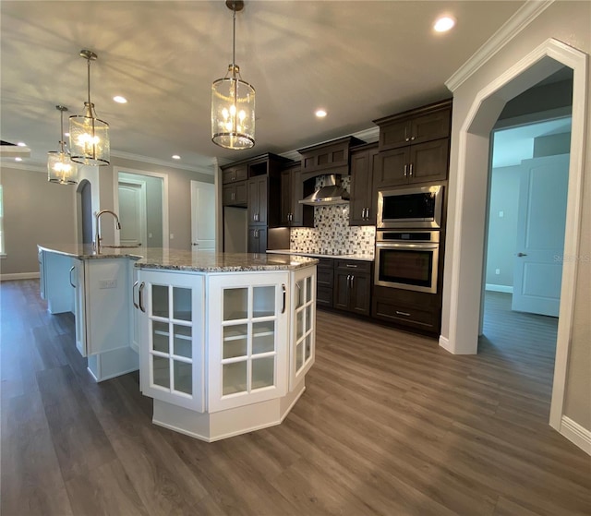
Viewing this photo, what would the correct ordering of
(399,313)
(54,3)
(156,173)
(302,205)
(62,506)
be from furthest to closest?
(156,173) > (302,205) > (399,313) > (54,3) > (62,506)

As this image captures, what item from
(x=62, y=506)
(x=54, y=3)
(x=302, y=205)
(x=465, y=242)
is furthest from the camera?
(x=302, y=205)

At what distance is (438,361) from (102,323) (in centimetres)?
293

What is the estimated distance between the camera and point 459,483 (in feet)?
4.25

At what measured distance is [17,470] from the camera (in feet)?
4.33

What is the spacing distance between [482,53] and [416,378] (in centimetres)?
276

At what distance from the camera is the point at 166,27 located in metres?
2.10

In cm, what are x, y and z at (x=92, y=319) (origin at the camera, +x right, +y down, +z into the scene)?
(-156, 48, 212)

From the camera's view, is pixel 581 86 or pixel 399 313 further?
pixel 399 313

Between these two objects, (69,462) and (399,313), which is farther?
(399,313)

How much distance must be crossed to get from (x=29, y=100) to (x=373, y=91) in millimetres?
4078

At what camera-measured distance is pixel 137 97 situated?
10.6 feet

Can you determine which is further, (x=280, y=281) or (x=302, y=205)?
(x=302, y=205)

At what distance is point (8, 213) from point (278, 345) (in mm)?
8367

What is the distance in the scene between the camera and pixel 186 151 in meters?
5.42

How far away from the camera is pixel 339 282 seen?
4.06m

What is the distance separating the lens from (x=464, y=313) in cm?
276

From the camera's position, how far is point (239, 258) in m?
2.07

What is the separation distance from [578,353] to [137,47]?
3823mm

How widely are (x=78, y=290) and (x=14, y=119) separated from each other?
3669 millimetres

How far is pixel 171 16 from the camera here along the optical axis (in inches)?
78.4

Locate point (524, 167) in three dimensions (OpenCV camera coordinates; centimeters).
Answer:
(360, -142, 432)

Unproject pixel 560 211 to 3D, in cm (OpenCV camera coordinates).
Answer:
(385, -67, 400)
